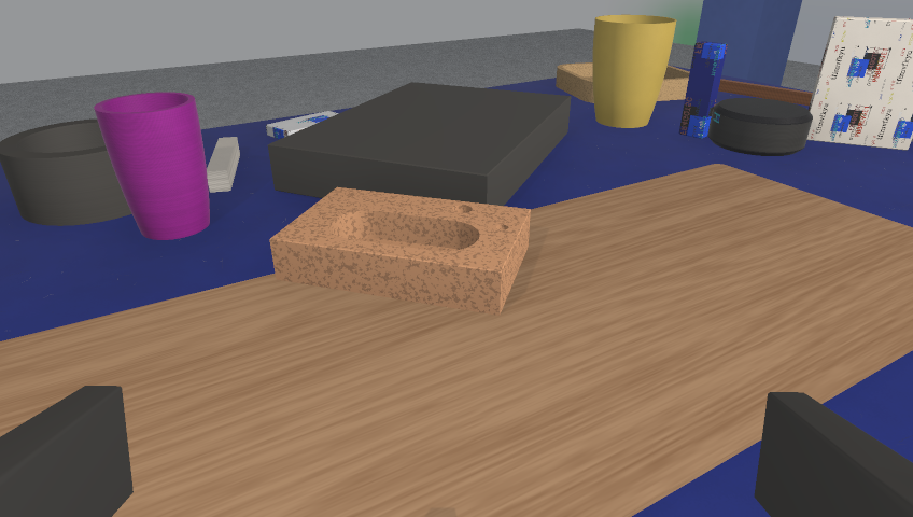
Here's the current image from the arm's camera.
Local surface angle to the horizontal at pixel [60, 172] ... 90°
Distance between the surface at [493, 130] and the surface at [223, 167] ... 21.3 centimeters
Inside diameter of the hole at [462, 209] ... 1.2 centimeters
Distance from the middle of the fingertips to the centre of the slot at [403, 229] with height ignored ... 22.9 centimeters
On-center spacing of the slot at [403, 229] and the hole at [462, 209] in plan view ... 4.4 centimeters
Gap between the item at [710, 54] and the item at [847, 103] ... 8.8 centimeters
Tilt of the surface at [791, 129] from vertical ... 0°
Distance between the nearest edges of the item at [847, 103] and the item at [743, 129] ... 1.2 centimeters
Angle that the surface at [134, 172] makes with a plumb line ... 4°
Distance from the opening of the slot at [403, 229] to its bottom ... 1.8 centimeters
